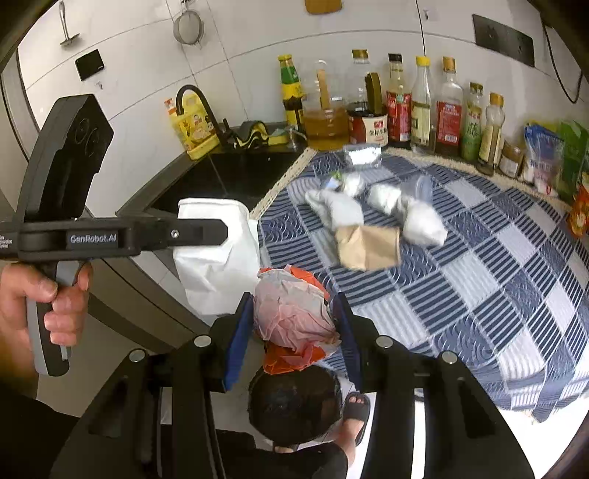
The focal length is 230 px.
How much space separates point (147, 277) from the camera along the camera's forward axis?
738 mm

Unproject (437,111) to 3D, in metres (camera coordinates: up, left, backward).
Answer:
(0.304, -0.331, -0.369)

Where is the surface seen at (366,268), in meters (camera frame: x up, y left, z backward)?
(-0.032, -0.101, -0.293)

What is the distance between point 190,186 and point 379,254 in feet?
2.103

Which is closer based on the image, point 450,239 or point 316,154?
point 450,239

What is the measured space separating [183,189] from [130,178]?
198 mm

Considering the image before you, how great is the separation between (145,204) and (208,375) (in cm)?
71.9

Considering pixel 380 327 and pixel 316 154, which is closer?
pixel 380 327

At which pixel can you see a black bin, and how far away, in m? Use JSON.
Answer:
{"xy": [295, 402], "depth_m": 0.537}

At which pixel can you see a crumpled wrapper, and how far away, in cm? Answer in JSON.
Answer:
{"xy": [291, 313], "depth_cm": 9.7}

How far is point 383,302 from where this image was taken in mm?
259

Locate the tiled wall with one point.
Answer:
[258,41]

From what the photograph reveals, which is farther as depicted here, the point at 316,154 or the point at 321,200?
the point at 316,154

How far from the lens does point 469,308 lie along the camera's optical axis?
21.5 cm

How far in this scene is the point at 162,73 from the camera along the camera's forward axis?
0.526 metres

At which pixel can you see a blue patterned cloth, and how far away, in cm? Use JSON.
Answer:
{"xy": [479, 280], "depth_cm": 23.4}

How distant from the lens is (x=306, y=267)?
32.1cm

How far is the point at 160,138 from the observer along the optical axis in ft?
2.086

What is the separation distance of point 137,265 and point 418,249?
0.854 meters

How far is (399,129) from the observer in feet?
1.468

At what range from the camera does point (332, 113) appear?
472mm
